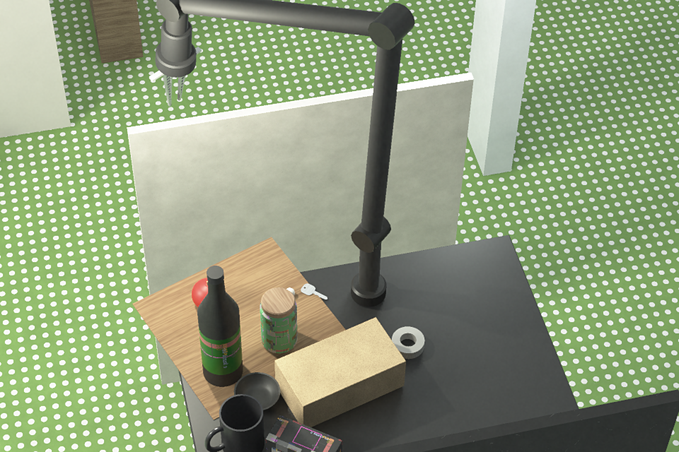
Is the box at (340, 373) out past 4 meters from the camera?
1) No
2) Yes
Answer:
1)
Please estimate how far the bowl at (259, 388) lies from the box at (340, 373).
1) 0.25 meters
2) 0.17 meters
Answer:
2)
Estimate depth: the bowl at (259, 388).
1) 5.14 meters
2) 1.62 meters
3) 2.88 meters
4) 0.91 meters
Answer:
3)
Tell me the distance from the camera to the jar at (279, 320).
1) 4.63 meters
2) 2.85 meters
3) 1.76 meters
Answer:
2)
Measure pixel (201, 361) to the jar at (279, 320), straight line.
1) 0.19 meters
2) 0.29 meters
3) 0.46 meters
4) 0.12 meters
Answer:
1)
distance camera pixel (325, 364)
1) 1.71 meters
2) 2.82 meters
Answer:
2)
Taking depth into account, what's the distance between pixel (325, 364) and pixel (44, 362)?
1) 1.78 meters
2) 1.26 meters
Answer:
2)
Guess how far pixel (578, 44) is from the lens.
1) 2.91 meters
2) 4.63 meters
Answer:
2)
